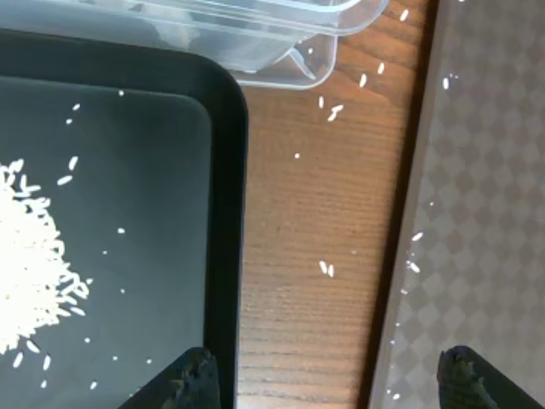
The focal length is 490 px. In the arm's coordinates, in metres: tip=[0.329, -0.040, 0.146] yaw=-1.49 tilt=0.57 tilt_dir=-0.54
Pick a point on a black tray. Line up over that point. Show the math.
Black tray: pixel (155, 139)
Where the gripper would land: (212, 269)
Gap right in the picture ≈ -0.026 m
Gap up in the picture ≈ 0.060 m
Picture right, in the arm's axes = (cos(yaw), sin(yaw)) = (cos(-1.49), sin(-1.49)) = (0.081, -0.997)
Picture up, in the arm's axes = (-sin(yaw), cos(yaw)) = (0.997, 0.081)
Move = gap right · picture right + gap up · picture up = -0.026 · (0.081, -0.997) + 0.060 · (0.997, 0.081) = (0.058, 0.031) m
New position = tip + move = (0.329, -0.040) + (0.058, 0.031) = (0.387, -0.009) m
Length of the move = √(0.058² + 0.031²) = 0.066 m
Lined up before the move (within 0.02 m)? 0.066 ≥ 0.02, so no
